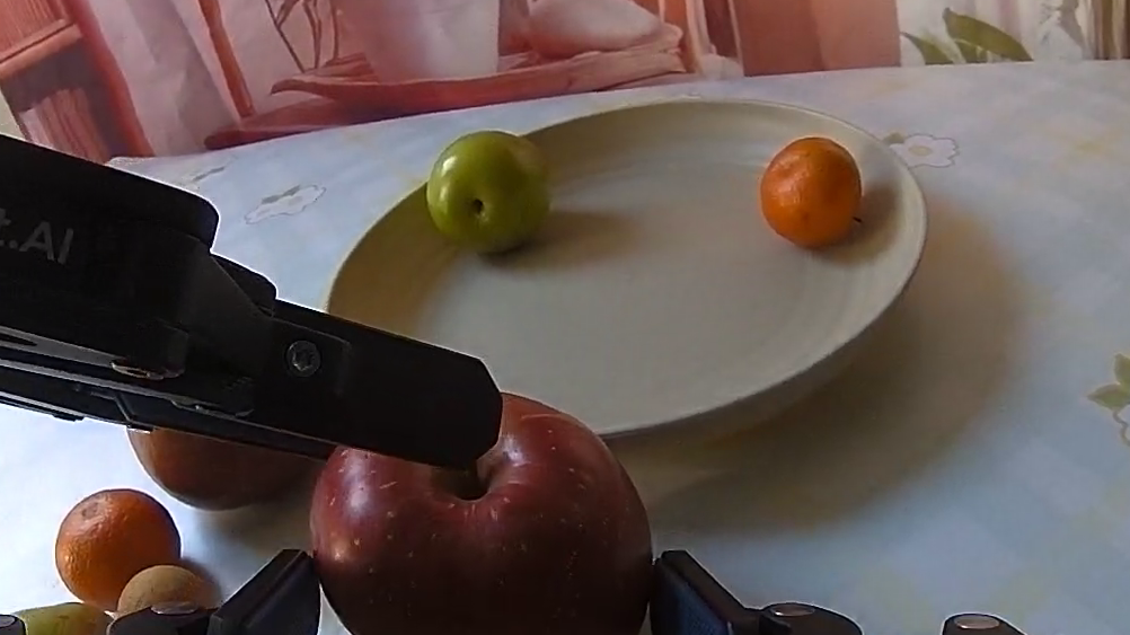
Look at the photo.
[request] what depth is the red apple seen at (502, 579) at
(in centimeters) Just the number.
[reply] 11.7
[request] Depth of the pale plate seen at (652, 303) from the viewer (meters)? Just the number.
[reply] 0.264
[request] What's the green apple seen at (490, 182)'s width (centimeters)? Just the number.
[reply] 4.4
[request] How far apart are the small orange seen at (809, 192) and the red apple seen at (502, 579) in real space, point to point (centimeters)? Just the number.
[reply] 18.1
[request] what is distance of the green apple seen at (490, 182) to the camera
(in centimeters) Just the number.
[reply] 29.1
